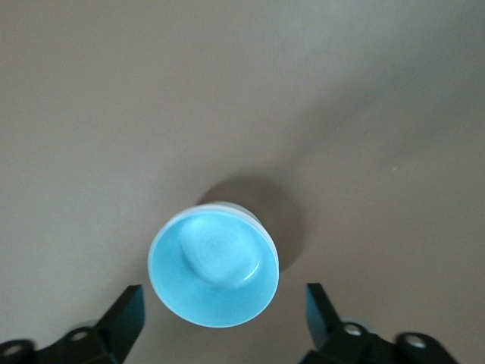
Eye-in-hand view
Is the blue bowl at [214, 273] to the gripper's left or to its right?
left
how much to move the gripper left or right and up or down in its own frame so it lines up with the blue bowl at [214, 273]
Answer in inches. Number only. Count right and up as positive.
(-0.7, -1.8)
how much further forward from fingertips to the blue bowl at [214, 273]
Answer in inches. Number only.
5.0
